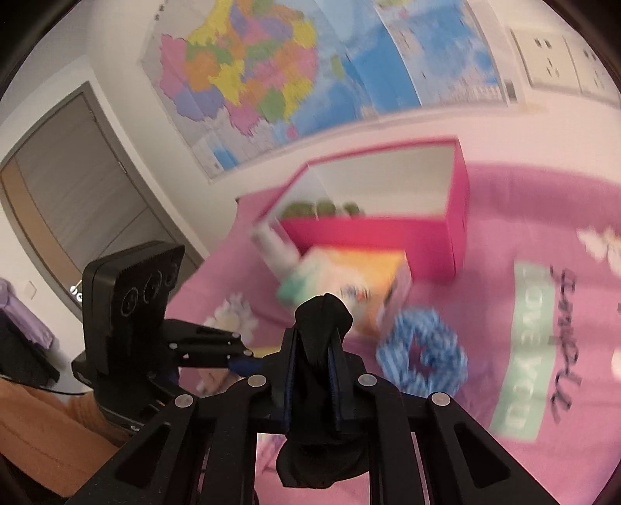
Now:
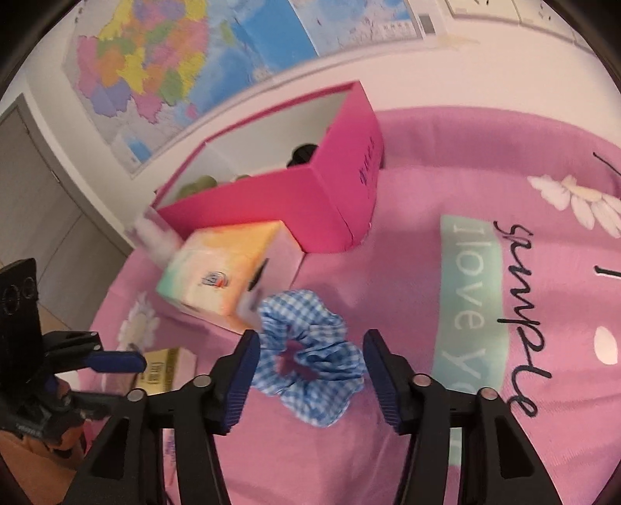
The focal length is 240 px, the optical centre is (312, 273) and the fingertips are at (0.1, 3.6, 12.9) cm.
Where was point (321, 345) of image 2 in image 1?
[440, 350]
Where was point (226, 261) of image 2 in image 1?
[362, 279]
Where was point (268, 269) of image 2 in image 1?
[396, 290]
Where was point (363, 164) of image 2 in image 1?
[463, 213]
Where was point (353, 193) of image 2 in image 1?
[459, 237]
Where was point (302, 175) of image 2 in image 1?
[435, 223]
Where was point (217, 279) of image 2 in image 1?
[358, 293]
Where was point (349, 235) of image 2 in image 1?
[454, 269]
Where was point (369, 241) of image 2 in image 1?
[463, 274]
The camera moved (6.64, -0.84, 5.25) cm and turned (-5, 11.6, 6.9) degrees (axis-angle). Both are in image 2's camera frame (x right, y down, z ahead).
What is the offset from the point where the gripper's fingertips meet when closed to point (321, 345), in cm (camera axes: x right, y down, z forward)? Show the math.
Match in image 1: (440, 350)
Lens distortion: too large to triangulate
Depth by eye ≈ 12.9 cm
Right of the camera = (x - centre x) * depth / focal length = (321 - 312) * 12.9 / 240 = 0.5 cm
Down from the camera = (y - centre y) * depth / focal length = (345 - 273) * 12.9 / 240 = 3.9 cm
From the fingertips = (right, down, depth) - fingertips = (0.5, 3.9, 12.9) - (0.1, 3.6, 12.9) = (0.4, 0.3, 0.0) cm
Between the fingers? yes
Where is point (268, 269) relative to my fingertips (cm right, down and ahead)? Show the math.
Match in image 1: (396, 290)
Lens distortion: small
With the camera's turn undone = (396, 290) rotated by (5, -11.6, -6.9) degrees = (345, 262)
Parallax in x = 345 - 268 = 77 px
Pixels from centre = 345 - 312 = 33 px
Depth = (focal length * move right - pixels from centre * move ahead) / parallax = (240 * 6.64 - 33 * 5.25) / 77 = (1593.6 - 173.25) / 77 = 1420.35 / 77 = 18.4 cm
Right of the camera = (x - centre x) * depth / focal length = (268 - 312) * 18.4 / 240 = -3.4 cm
Down from the camera = (y - centre y) * depth / focal length = (269 - 273) * 18.4 / 240 = -0.3 cm
From the fingertips = (right, down, depth) - fingertips = (-3.4, -0.3, 18.4) - (0.1, 3.6, 12.9) = (-3.5, -3.9, 5.5) cm
Between the fingers? no
